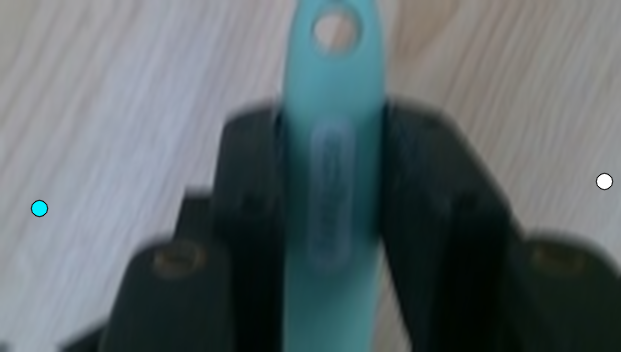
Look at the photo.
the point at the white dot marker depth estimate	14.2 centimeters.
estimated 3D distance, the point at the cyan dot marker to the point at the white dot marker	12.1 centimeters.
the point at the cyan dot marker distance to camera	13.6 centimeters.
